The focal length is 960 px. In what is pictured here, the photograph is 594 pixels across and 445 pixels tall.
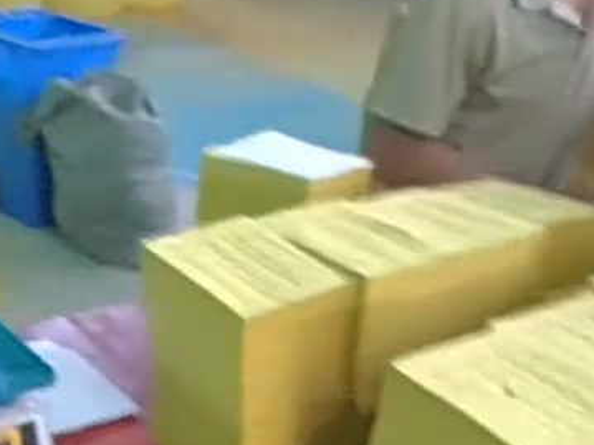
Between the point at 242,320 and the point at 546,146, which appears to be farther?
the point at 546,146

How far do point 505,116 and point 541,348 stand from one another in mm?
820

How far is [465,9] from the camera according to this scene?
1.456m

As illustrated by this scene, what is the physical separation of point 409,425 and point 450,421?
0.038 metres

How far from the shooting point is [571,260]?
3.156 ft

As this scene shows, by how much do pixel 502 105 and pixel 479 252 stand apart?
679 millimetres

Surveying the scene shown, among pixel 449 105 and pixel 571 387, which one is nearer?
pixel 571 387

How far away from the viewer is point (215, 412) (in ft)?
2.612

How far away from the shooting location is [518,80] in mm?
1514

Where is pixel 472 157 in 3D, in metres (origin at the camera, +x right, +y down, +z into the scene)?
(0.252, -0.093, 1.520)

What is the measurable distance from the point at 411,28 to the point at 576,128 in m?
0.290

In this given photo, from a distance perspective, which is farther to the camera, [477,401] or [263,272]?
[263,272]

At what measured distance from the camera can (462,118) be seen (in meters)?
1.504

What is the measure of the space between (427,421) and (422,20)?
0.936m

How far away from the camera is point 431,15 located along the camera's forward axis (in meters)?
1.477

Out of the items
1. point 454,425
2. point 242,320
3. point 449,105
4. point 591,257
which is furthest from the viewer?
point 449,105

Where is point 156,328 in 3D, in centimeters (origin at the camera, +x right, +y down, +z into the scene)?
(-12.3, 9.3, 84.0)

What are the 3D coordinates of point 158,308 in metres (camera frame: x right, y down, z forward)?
(-0.120, 0.075, 0.827)

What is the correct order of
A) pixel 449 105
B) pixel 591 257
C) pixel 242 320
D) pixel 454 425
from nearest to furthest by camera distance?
pixel 454 425 → pixel 242 320 → pixel 591 257 → pixel 449 105

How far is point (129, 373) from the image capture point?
3.362ft

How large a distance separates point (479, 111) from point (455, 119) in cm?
3.4

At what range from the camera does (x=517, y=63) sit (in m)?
1.480

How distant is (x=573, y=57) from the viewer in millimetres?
1526
